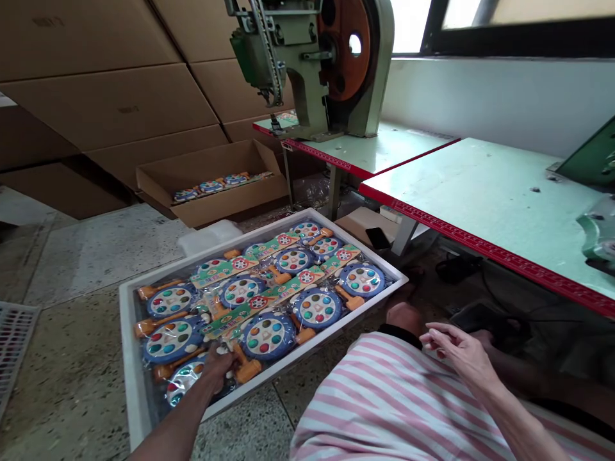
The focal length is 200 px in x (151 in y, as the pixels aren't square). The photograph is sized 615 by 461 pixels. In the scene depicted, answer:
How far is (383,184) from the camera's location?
1.663 ft

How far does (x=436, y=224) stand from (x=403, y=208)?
8.9 centimetres

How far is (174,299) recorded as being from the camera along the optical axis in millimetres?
810

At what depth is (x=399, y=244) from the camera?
0.739 metres

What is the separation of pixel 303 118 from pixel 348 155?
0.981ft

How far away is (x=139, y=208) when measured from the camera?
1983 millimetres

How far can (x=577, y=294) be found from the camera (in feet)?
0.831

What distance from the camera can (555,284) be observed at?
0.269m

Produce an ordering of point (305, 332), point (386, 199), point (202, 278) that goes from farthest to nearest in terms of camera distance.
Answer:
point (202, 278) → point (305, 332) → point (386, 199)

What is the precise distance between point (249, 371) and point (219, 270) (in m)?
0.455

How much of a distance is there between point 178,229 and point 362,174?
5.027ft

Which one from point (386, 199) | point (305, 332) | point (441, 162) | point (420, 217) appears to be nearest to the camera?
point (420, 217)

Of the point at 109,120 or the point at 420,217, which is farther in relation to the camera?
the point at 109,120

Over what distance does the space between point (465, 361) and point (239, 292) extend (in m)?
0.672

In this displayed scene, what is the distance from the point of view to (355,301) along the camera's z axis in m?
0.638

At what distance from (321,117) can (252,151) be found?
0.828 m

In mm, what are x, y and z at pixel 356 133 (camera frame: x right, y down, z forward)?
(224, -579, 887)

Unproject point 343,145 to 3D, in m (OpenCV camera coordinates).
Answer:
(0.160, -0.487, 0.857)

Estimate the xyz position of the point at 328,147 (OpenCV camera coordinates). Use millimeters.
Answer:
(93, -471, 862)

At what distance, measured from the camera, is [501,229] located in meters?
0.341

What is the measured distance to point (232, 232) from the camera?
3.619 ft

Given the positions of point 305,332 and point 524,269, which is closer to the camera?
point 524,269

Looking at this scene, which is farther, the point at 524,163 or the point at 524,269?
the point at 524,163
